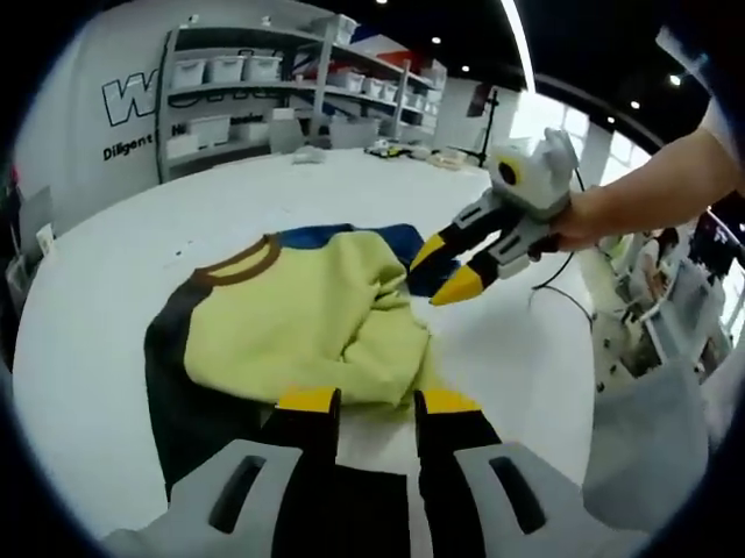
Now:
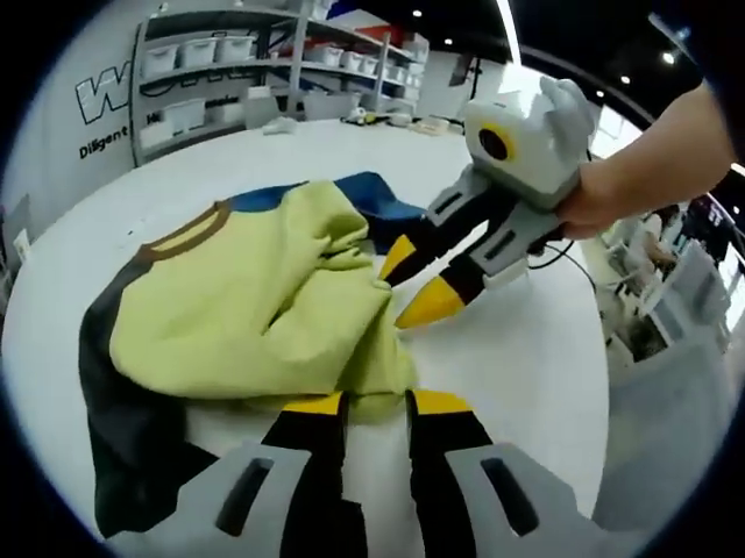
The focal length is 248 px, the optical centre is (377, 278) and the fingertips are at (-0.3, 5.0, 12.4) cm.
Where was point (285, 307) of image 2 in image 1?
[350, 342]
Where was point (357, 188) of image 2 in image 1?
[397, 239]
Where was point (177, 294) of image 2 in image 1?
[245, 320]
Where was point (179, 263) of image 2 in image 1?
[240, 290]
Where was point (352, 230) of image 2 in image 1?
[394, 276]
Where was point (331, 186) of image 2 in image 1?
[377, 237]
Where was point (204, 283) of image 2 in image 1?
[269, 311]
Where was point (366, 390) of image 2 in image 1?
[407, 399]
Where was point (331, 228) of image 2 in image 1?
[380, 275]
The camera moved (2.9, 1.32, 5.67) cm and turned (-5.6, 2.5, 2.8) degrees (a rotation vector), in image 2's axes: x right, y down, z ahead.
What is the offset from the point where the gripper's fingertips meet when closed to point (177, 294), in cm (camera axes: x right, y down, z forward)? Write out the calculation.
Match in image 1: (245, 320)
Lens distortion: too large to triangulate
Estimated depth ≈ 15.7 cm
Right of the camera ≈ -16.7 cm
Down from the camera ≈ 1.4 cm
From the fingertips = (right, down, depth) − fingertips = (-16.7, 1.4, 15.7) − (-0.3, 5.0, 12.4) = (-16.4, -3.6, 3.3) cm
Between the fingers? no
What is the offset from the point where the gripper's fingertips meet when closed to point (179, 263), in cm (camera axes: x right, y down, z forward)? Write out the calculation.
Match in image 1: (240, 290)
Lens distortion: too large to triangulate
Estimated depth ≈ 18.6 cm
Right of the camera ≈ -19.4 cm
Down from the camera ≈ -1.5 cm
From the fingertips = (right, down, depth) − fingertips = (-19.4, -1.5, 18.6) − (-0.3, 5.0, 12.4) = (-19.1, -6.5, 6.2) cm
Between the fingers? no
